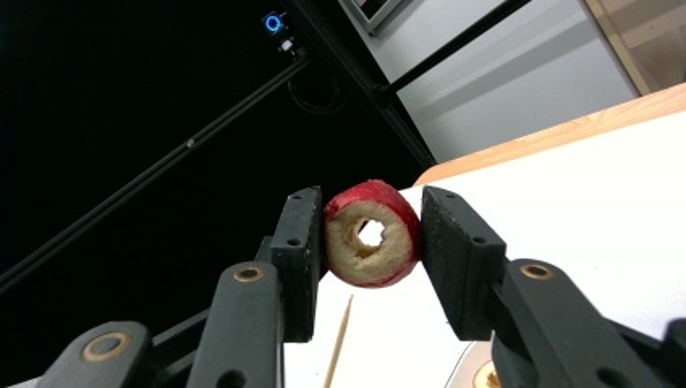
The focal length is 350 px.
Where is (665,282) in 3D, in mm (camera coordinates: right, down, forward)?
(180, 49, 194)

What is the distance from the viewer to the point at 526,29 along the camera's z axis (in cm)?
132.0

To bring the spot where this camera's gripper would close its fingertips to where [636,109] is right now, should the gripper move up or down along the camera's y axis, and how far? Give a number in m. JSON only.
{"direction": "up", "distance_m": 0.094}

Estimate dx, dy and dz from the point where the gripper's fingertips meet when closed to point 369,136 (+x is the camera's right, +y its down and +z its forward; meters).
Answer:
(0.115, -0.264, 1.478)

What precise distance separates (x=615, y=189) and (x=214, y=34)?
138.3 centimetres

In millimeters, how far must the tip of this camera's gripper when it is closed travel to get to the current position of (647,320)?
180

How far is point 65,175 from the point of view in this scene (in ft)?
3.427

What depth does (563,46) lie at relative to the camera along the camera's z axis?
1276mm

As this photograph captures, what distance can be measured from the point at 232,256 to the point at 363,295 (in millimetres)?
930

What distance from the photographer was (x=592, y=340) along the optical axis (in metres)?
0.050

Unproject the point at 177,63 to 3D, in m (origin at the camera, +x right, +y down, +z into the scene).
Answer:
(-0.583, -0.459, 1.235)

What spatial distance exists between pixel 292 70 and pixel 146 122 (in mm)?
589

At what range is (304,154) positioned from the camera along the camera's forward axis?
1.433 metres

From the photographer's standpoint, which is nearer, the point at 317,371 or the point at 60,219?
the point at 317,371

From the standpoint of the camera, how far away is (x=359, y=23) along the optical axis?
1649 mm

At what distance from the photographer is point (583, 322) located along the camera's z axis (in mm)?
53

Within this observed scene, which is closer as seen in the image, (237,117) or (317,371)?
(317,371)

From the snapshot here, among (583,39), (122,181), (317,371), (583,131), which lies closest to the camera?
(317,371)

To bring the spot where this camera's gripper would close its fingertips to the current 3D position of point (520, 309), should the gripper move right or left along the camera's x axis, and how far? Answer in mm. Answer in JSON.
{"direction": "right", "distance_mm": 21}

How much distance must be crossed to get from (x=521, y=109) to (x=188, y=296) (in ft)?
4.862

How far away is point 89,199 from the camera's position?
3.493ft

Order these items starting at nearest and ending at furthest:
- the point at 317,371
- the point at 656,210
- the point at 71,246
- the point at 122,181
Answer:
the point at 656,210
the point at 317,371
the point at 71,246
the point at 122,181

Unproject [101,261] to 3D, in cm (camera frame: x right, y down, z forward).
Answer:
(-72.9, 20.5, 105.6)

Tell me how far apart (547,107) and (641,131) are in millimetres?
1281

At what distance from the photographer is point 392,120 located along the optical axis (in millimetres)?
1514

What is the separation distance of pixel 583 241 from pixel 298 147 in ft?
4.069

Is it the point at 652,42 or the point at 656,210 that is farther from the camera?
the point at 652,42
